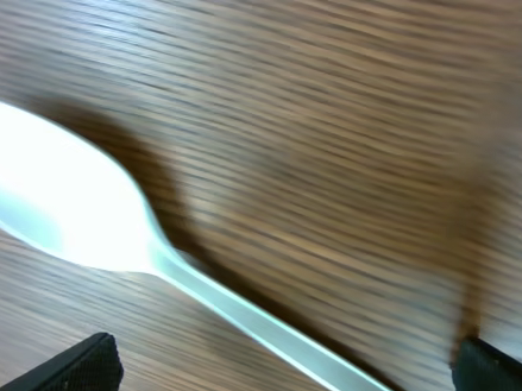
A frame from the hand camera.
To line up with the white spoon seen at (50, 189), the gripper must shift left.
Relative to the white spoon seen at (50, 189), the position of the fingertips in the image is lower.
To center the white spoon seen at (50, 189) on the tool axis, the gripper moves 2.4 in left and 1.4 in up.
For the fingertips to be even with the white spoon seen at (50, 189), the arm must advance 0.7 in.
